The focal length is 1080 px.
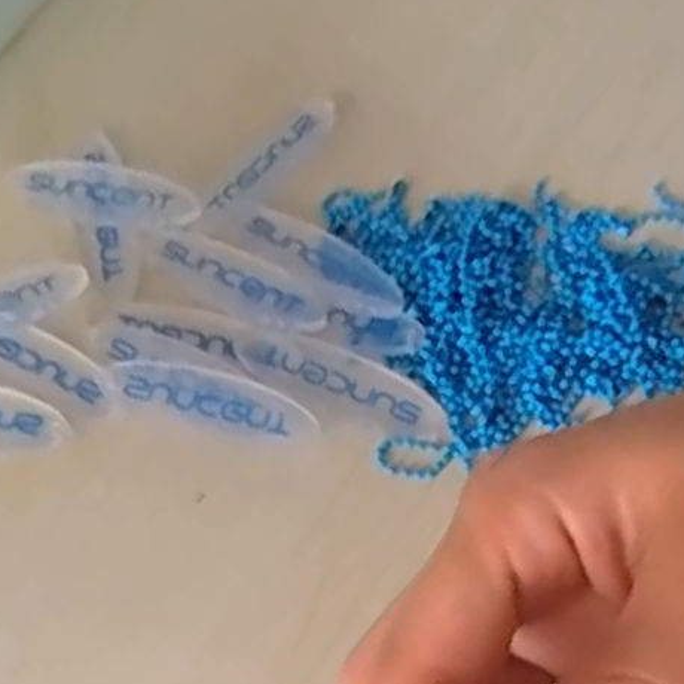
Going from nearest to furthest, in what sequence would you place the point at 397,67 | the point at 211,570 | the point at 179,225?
the point at 211,570, the point at 179,225, the point at 397,67

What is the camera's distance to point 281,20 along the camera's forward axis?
346 millimetres

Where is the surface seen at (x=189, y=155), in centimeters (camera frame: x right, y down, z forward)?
(-4.3, -5.1, 31.6)

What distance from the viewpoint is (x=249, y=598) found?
0.836ft

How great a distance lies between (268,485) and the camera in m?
0.266

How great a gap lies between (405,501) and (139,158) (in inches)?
5.00

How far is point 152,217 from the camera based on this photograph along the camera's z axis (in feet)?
1.000

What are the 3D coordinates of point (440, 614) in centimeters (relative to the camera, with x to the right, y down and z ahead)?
(1.6, 4.4, 17.1)

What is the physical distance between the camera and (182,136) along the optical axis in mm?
319

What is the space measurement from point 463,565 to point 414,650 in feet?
0.053

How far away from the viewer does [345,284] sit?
29.1 centimetres

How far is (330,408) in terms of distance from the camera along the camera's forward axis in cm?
27.5

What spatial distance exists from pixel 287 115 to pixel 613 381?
122 millimetres

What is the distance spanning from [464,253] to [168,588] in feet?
0.385

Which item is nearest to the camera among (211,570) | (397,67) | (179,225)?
(211,570)

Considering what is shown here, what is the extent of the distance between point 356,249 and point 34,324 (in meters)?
0.088

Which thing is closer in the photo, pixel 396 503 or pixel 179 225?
pixel 396 503

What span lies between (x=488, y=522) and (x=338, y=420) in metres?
0.099

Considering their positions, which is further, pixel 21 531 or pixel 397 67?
pixel 397 67

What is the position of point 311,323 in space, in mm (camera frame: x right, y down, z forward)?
(-8, -4, 286)

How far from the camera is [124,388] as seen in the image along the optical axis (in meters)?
0.278

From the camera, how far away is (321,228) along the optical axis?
303 millimetres
